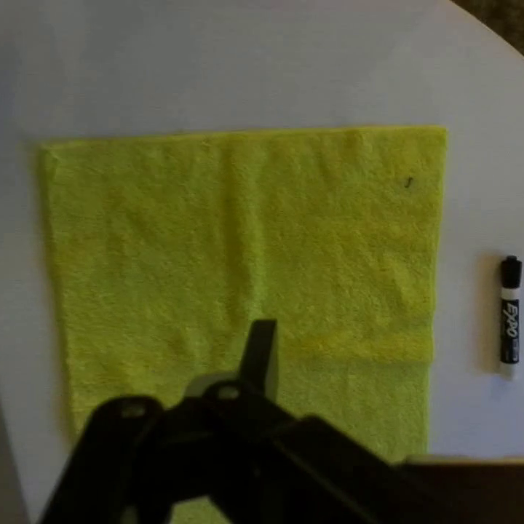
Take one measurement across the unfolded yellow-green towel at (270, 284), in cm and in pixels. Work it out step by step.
True size: about 32.0 cm
Edges: (49, 272), (435, 294)
Size in the image = sqrt((435 - 49)^2 + (294 - 272)^2) = 387 px
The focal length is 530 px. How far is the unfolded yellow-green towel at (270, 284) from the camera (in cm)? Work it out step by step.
Depth = focal length * true size / size in the image = 530 * 32.0 / 387 = 43.8 cm
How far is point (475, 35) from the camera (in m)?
0.44
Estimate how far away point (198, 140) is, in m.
0.41
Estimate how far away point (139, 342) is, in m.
0.43
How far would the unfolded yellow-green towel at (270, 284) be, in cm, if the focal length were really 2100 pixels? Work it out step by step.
Depth = focal length * true size / size in the image = 2100 * 32.0 / 387 = 173.6 cm
